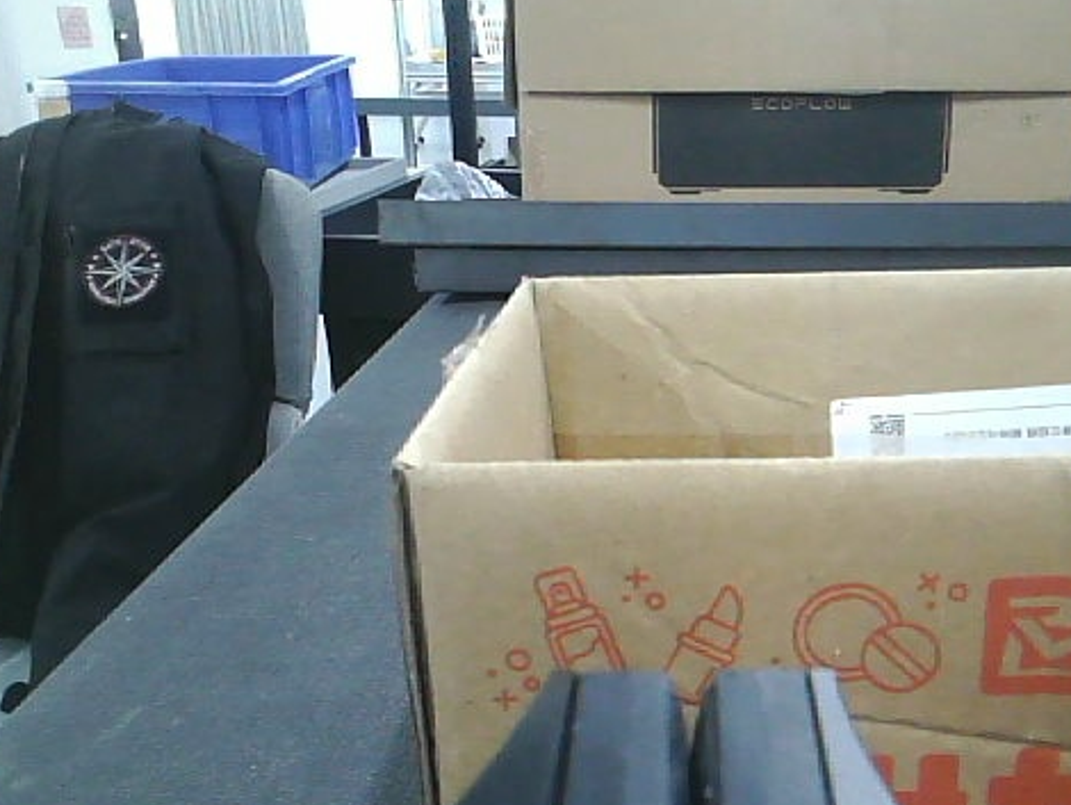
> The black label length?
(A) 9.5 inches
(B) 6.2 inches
A
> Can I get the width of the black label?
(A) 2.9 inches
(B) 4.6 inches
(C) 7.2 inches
A
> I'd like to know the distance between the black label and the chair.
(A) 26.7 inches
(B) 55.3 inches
A
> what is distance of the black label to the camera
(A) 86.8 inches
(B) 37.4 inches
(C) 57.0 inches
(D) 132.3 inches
B
